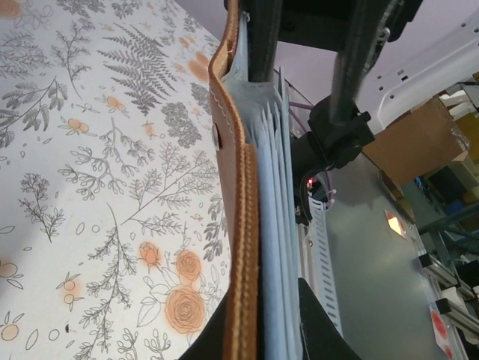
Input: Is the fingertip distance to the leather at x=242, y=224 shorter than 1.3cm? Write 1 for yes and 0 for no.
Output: 0
